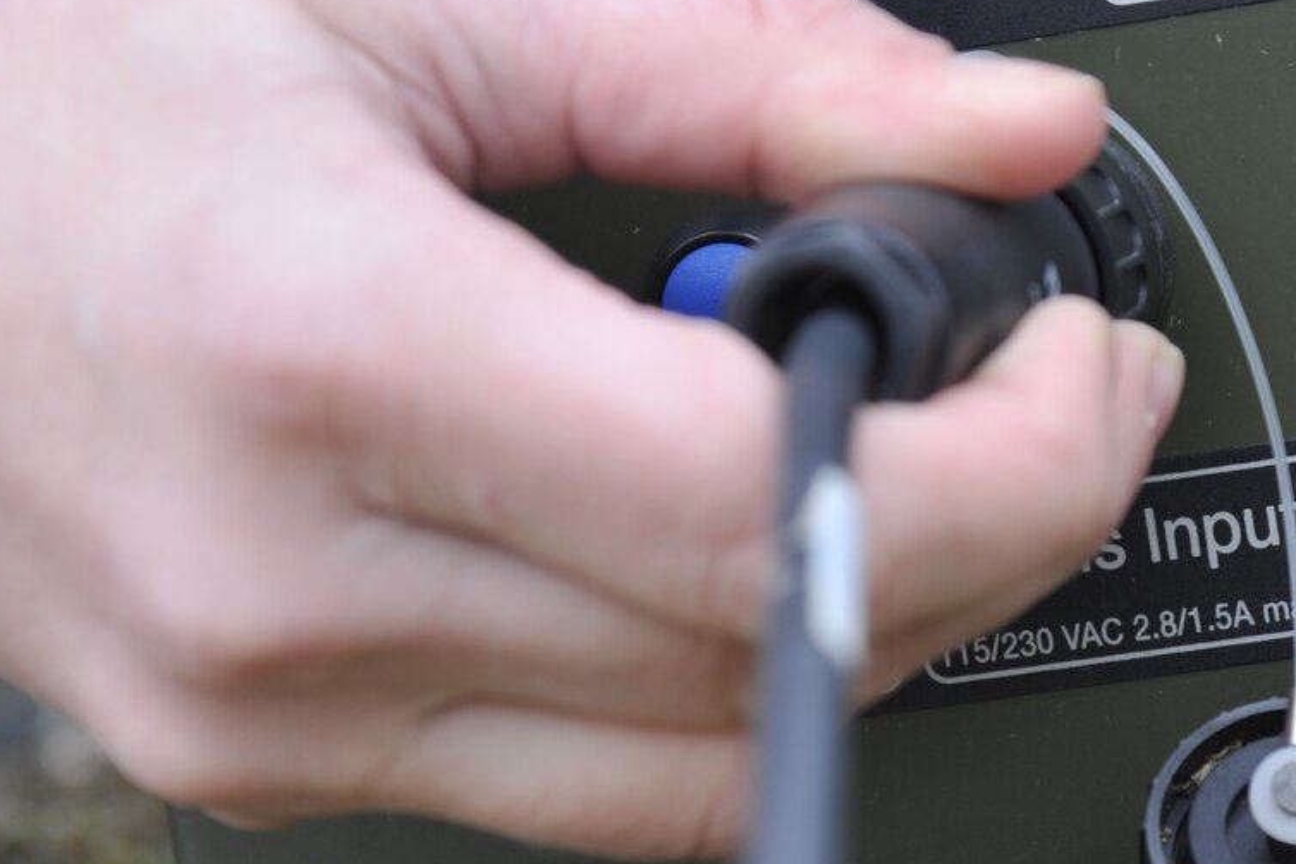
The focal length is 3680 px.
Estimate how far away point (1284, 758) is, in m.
0.37
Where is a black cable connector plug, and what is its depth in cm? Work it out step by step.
Position in the image: (956, 267)
Edges: (726, 304), (1169, 236)
Size in pixels = sqrt((1169 - 726)^2 + (304 - 236)^2) = 448 px
True size ≈ 4.0 cm
Depth = focal length * true size / size in pixels = 3680 * 4.0 / 448 = 32.9 cm
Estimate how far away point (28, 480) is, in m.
0.34
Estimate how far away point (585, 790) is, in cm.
33.9
